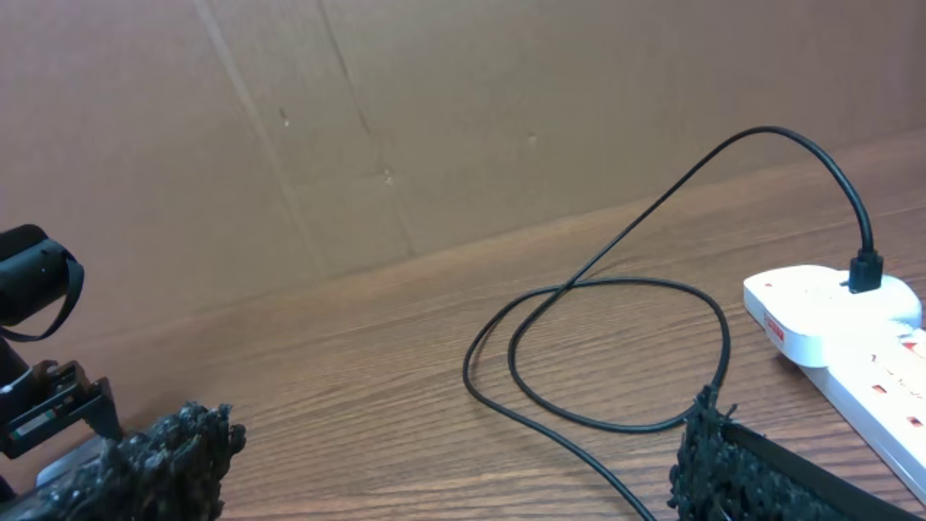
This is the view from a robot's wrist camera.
Aligning the TCP with the white adapter near (847,333) requires a shift to the right.
Counting only the direction the gripper points, the black plug near (865,268) is ahead of the jaw tips by 16.3 cm.
For the fingers to line up with the black plug near (865,268), the hand should shift 22.6 cm to the right.
Ignoring sideways offset, the white adapter near (847,333) is ahead of the fingertips along the tool axis by 14.9 cm.
